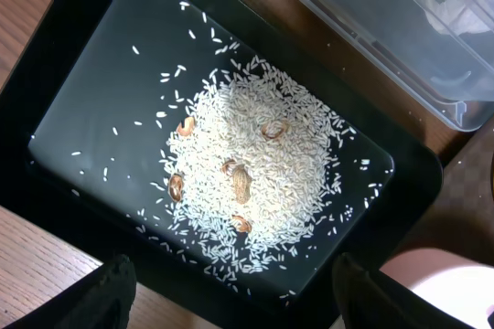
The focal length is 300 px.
| the shallow black tray at column 16, row 183 camera distance (mm) | 205 |
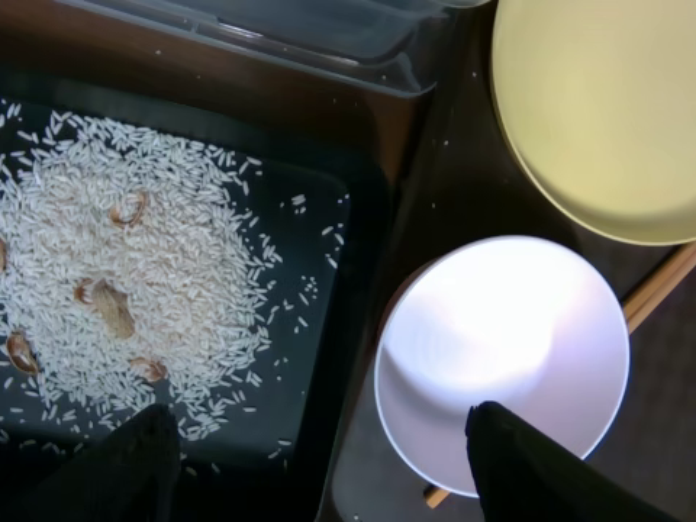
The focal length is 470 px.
| the yellow plate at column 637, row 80 camera distance (mm) | 245 |
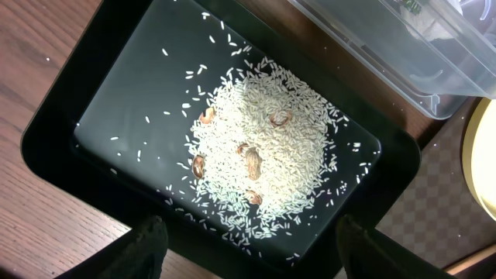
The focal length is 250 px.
| the shallow black tray at column 70, row 167 camera distance (mm) | 209 |
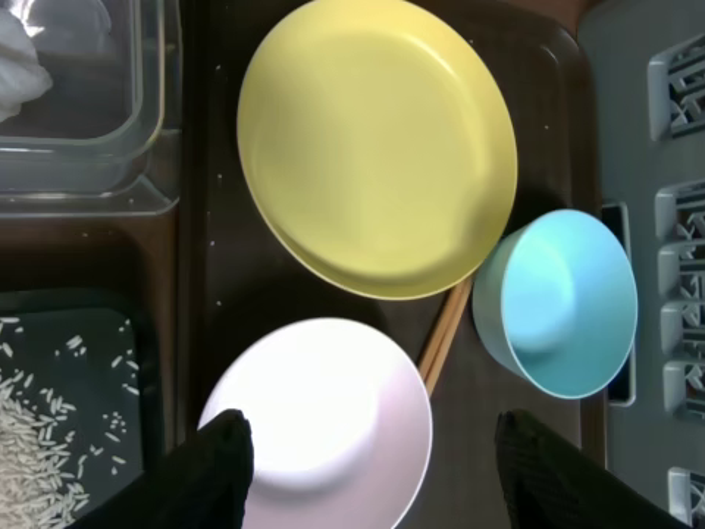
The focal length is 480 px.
| the blue bowl at column 554, row 299 camera distance (mm) | 350 |
